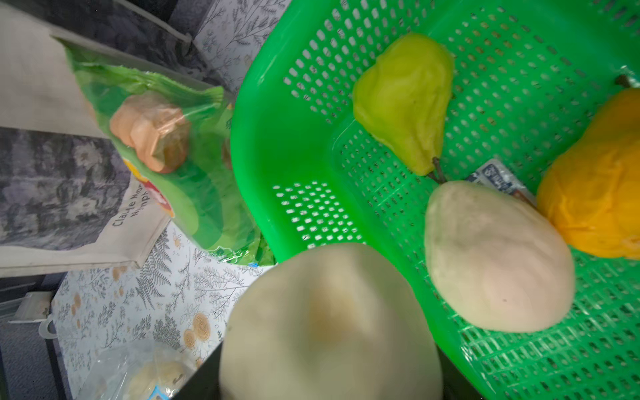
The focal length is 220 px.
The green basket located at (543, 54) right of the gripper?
yes
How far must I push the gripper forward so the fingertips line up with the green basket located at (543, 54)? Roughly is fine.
About 0.13 m along the axis.
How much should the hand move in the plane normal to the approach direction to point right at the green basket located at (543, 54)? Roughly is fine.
You'd move 0.16 m to the right and 0.10 m up.
